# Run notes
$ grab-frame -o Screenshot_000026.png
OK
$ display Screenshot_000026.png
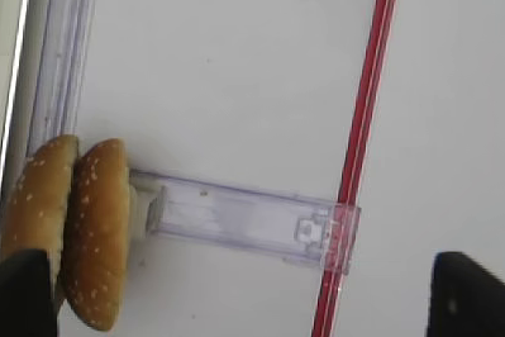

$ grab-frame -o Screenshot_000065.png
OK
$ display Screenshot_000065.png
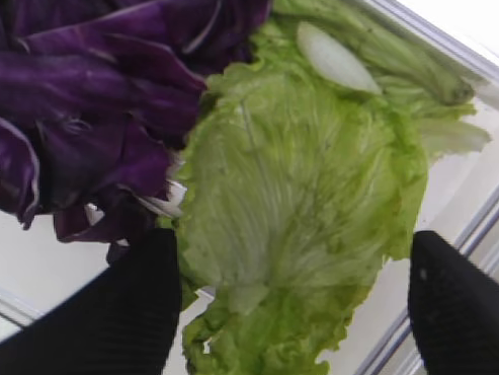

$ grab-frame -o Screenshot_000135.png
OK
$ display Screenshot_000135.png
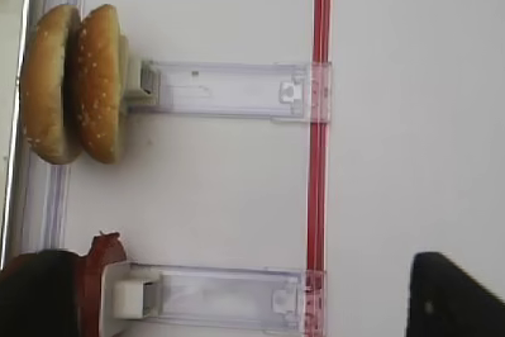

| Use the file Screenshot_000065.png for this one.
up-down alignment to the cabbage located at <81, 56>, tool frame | Up 4.1 centimetres. |
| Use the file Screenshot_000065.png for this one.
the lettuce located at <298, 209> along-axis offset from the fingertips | 3.5 centimetres. |
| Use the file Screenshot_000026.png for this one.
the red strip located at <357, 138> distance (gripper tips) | 23.7 centimetres. |
